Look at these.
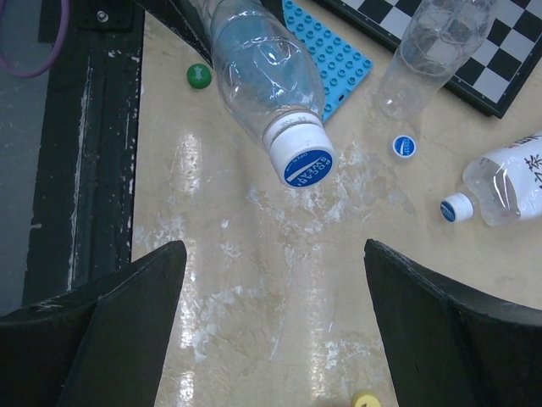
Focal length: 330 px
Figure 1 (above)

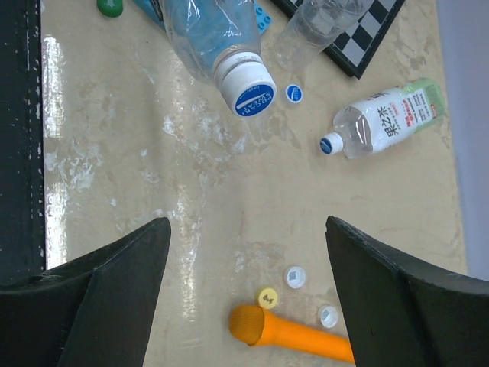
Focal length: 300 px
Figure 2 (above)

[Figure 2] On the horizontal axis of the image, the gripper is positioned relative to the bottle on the left.
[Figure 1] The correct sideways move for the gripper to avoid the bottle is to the left.
